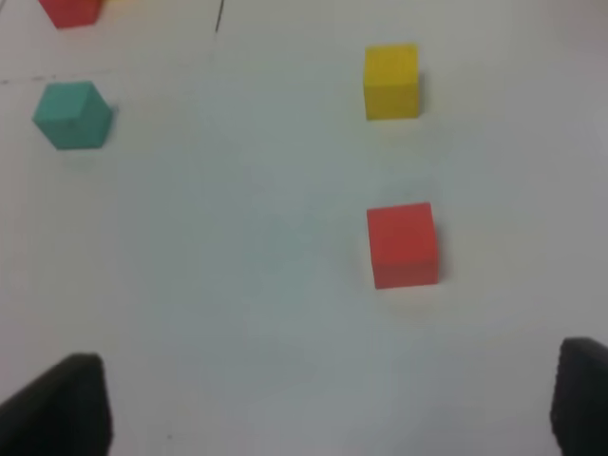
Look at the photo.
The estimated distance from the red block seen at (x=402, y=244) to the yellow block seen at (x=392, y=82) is 5.3 inches.
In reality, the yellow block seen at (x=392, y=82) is 1.6 inches wide.
